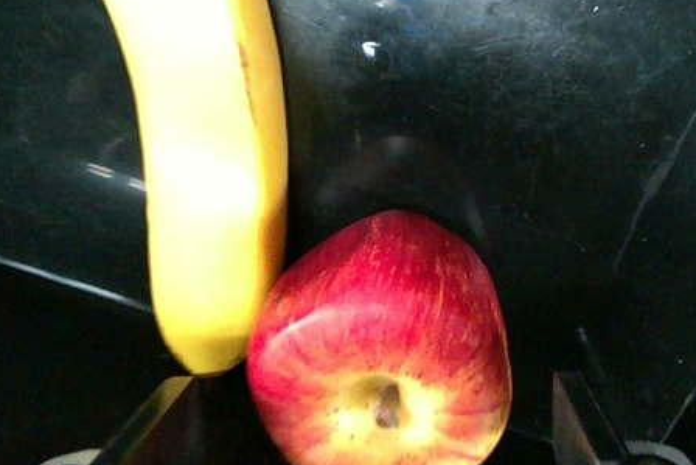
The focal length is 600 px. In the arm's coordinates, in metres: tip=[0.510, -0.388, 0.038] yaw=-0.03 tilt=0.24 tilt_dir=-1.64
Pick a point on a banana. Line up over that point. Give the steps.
Banana: pixel (204, 90)
Where the gripper would land: (380, 388)
Error right in the picture ≈ -0.039 m
Error up in the picture ≈ 0.082 m
Picture right, in the arm's axes = (cos(yaw), sin(yaw)) = (cos(-0.03), sin(-0.03)) = (1.000, -0.030)
Picture up, in the arm's axes = (-sin(yaw), cos(yaw)) = (0.030, 1.000)
Move = error right * picture right + error up * picture up = -0.039 * (1.000, -0.030) + 0.082 * (0.030, 1.000) = (-0.037, 0.083) m
Goal = tip + move = (0.510, -0.388) + (-0.037, 0.083) = (0.473, -0.305) m
Length of the move = sqrt((-0.037)^2 + 0.083^2) = 0.091 m
Lined up already (within 0.02 m)? 0.091 >= 0.02, so no
